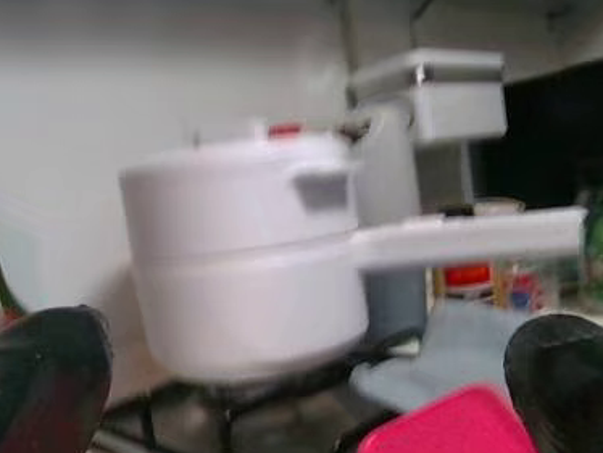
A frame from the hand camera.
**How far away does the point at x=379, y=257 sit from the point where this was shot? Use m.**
The point at x=379, y=257 is at a depth of 0.509 m.

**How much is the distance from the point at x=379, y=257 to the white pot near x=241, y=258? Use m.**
The straight-line distance between the point at x=379, y=257 and the white pot near x=241, y=258 is 0.114 m.

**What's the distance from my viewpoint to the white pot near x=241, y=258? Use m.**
The white pot near x=241, y=258 has a depth from the camera of 0.460 m.

